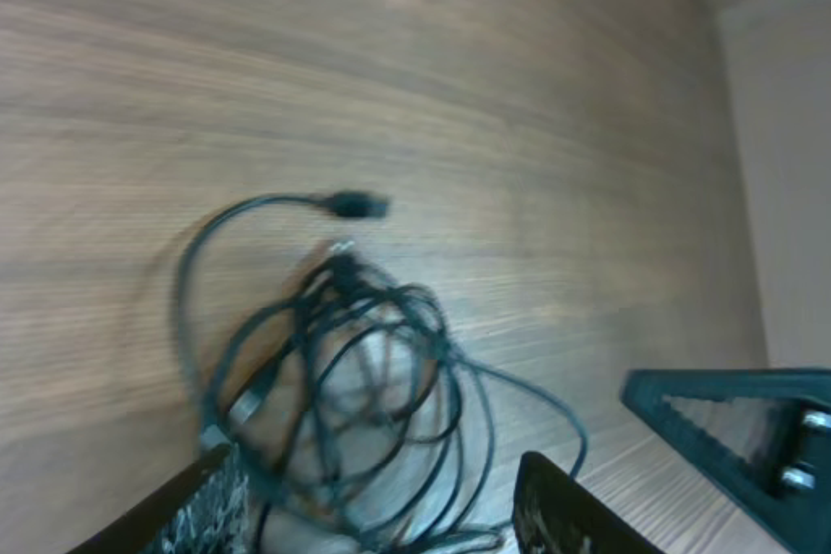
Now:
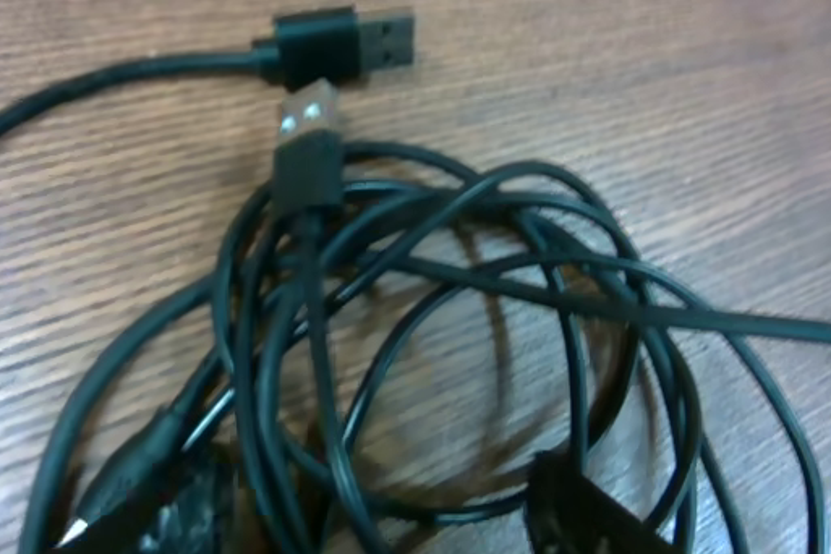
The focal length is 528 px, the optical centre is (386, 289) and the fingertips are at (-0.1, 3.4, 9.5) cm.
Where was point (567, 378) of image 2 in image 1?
[410, 377]
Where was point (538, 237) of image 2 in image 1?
[409, 316]
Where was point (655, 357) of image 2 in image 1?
[448, 378]
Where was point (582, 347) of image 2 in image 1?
[420, 365]
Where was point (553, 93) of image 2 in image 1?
[430, 252]
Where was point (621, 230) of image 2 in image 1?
[445, 321]
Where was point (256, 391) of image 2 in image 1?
[311, 349]
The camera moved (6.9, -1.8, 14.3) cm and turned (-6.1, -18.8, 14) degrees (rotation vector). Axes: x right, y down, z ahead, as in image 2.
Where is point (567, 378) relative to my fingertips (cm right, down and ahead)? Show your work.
Same point in image 1: (410, 377)
Lens distortion: small
Without the rotation = (410, 377) rotated by (6.1, 18.8, -14) degrees = (606, 294)
Disparity in y = 294 - 378 = -84 px
Pixels from centre = 294 - 289 = 5 px
Depth = (focal length × move down - pixels from centre × move ahead) / disparity = (528 × (-1.8) - 5 × 14.3) / (-84) = (-950.4 - 71.5) / (-84) = -1021.9 / (-84) = 12.2 cm
Right of the camera = (x - centre x) × depth / focal length = (567 - 386) × 12.2 / 528 = 4.2 cm
Down from the camera = (y - centre y) × depth / focal length = (378 - 289) × 12.2 / 528 = 2.1 cm
Offset = (right, down, depth) - fingertips = (4.2, 2.1, 12.2) - (-0.1, 3.4, 9.5) = (4.3, -1.3, 2.7) cm
Is that point where the fingertips would close? no
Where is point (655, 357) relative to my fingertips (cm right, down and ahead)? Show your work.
Same point in image 1: (448, 378)
Lens distortion: small
Without the rotation = (448, 378) rotated by (6.1, 18.8, -14) degrees = (650, 286)
Disparity in y = 286 - 357 = -71 px
Pixels from centre = 286 - 289 = -3 px
Depth = (focal length × move down - pixels from centre × move ahead) / disparity = (528 × (-1.8) - (-3) × 14.3) / (-71) = (-950.4 - (-42.9)) / (-71) = -907.5 / (-71) = 12.8 cm
Right of the camera = (x - centre x) × depth / focal length = (655 - 386) × 12.8 / 528 = 6.5 cm
Down from the camera = (y - centre y) × depth / focal length = (357 - 289) × 12.8 / 528 = 1.6 cm
Offset = (right, down, depth) - fingertips = (6.5, 1.6, 12.8) - (-0.1, 3.4, 9.5) = (6.6, -1.8, 3.3) cm
Is that point where the fingertips would close? no
